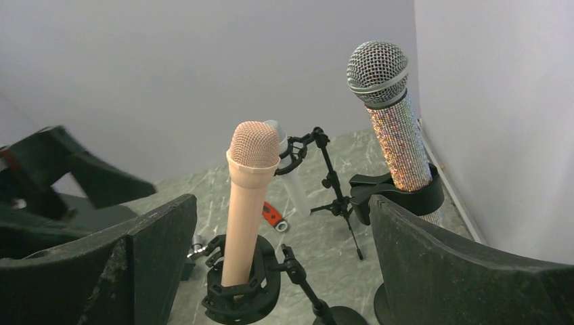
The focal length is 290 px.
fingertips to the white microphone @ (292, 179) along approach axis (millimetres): 246
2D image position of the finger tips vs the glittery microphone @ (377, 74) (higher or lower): lower
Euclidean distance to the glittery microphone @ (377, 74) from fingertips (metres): 0.142
